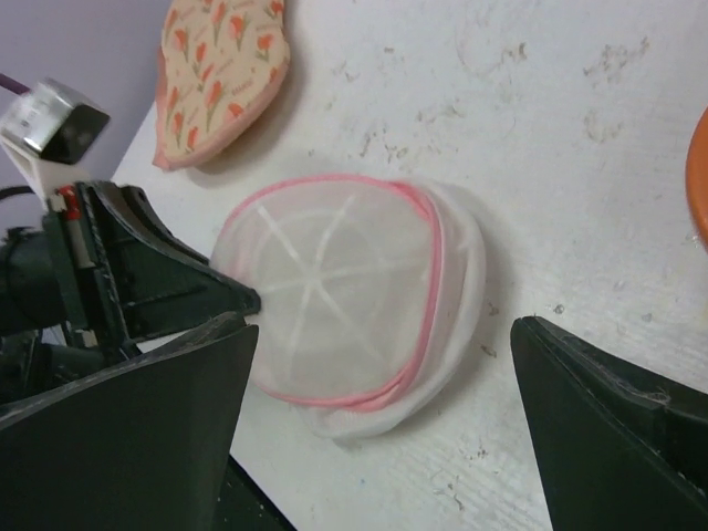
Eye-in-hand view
Query: If I'm looking through this camera, how far away is the point at (102, 508) in inches? Roughly is fine.
Result: 3 inches
Query: Tell me how far into the scene the point at (240, 422) sits, measured from the camera. [inches] Roughly is fine.
Result: 15 inches
Query: What is the depth value of the point at (491, 323) in inches? Roughly is fine.
Result: 11 inches
Query: Estimate depth: the point at (260, 294). [inches] Roughly is fine.
Result: 12 inches
Query: ok so the point at (393, 159) and the point at (378, 374), which one is further away from the camera in this shot
Result: the point at (393, 159)
Query: is the point at (159, 245) further away than 30 inches from cam
(yes/no)
Result: no
